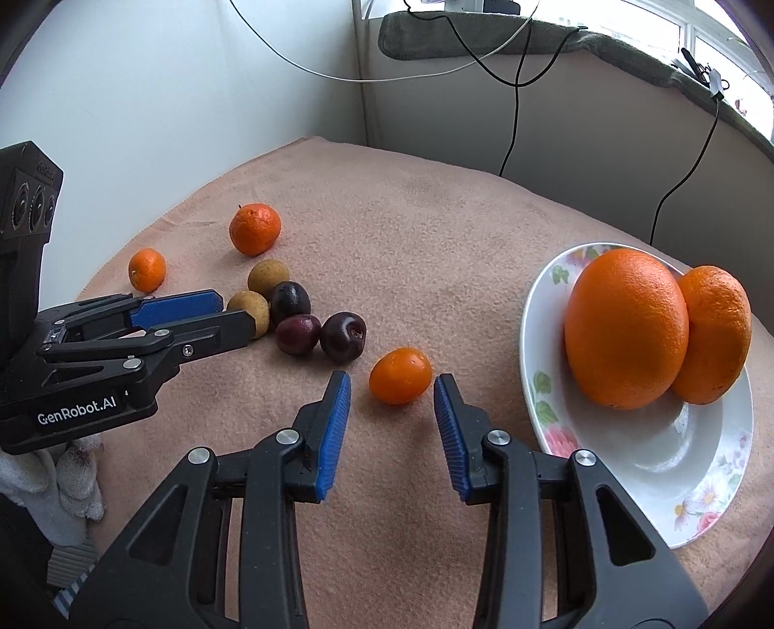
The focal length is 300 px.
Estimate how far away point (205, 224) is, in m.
0.26
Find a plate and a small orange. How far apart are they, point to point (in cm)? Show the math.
Plate: pixel (547, 310), depth: about 13.0 cm
Small orange: pixel (400, 376), depth: about 12.4 cm
Offset across the image: about 7.7 cm
Depth offset = 13.0 - 12.4 = 0.6 cm
Straight-line distance = sqrt(offset across the image^2 + depth offset^2) = sqrt(7.7^2 + 0.6^2) = 7.7 cm
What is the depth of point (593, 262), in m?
0.12
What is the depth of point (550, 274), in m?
0.14
